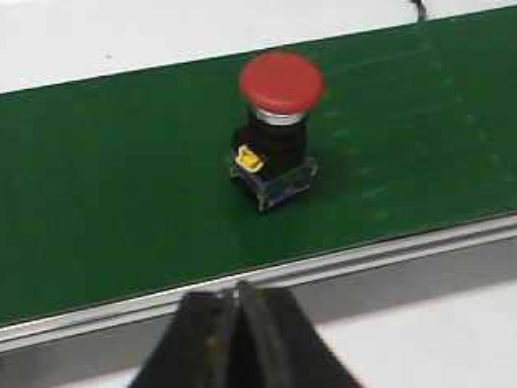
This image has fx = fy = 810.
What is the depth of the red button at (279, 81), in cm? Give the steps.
Physical size: about 3.6 cm
Endpoints: (242, 69), (320, 95)
Size in the image = sqrt((320 - 242)^2 + (95 - 69)^2) = 82 px
Depth = focal length * physical size / size in the image = 810 * 3.6 / 82 = 35.6 cm
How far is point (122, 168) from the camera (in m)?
0.424
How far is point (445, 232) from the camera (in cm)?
40.2
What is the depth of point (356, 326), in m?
0.443
